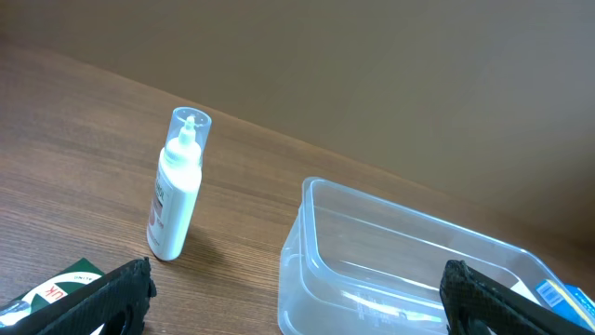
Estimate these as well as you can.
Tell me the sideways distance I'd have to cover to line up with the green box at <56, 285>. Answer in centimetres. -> 16.4 centimetres left.
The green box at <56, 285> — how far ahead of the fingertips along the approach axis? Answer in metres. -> 0.076 metres.
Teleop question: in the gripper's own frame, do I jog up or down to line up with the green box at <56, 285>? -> Down.
